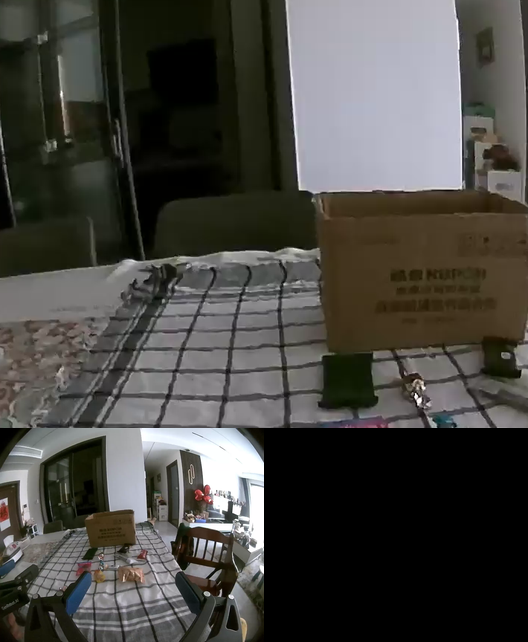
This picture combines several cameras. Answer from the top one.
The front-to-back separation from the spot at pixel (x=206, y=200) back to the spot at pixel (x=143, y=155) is 85 cm.
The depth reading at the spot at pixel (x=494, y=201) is 54 cm.
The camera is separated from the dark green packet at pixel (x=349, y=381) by 40 cm.
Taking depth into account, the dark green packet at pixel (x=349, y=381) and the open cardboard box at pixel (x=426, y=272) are 14 cm apart.
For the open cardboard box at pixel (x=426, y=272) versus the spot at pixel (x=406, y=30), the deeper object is the spot at pixel (x=406, y=30).
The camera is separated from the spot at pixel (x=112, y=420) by 39 cm.
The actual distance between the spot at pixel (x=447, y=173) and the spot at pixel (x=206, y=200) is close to 96 cm.
